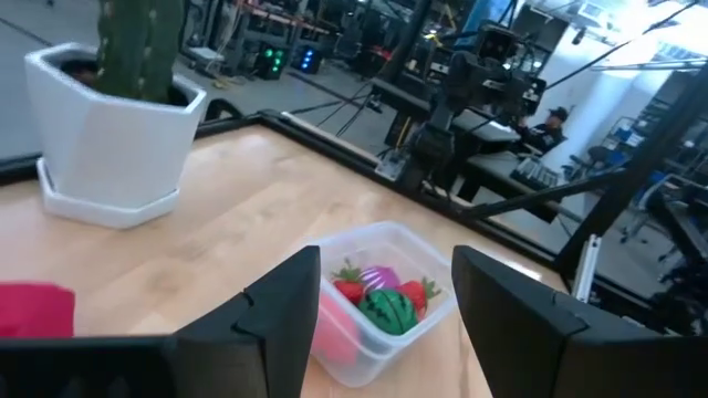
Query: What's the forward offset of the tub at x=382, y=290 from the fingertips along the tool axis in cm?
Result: 20.4
